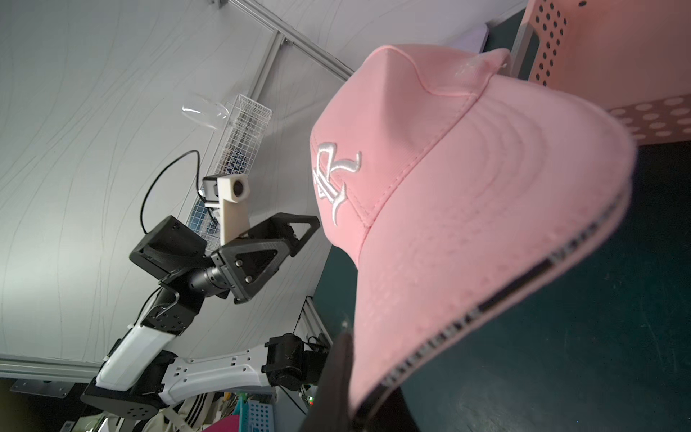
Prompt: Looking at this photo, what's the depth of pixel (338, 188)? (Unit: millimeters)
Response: About 141 millimeters.

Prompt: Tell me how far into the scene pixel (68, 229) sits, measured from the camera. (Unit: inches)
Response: About 23.3 inches.

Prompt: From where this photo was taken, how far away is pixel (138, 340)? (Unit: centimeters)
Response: About 38.1 centimeters.

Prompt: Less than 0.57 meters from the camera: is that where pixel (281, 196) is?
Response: No.

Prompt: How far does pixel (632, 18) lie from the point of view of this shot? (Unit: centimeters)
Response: About 28.3 centimeters.

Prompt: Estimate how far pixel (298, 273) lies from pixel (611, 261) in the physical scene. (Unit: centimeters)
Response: About 76.5 centimeters.

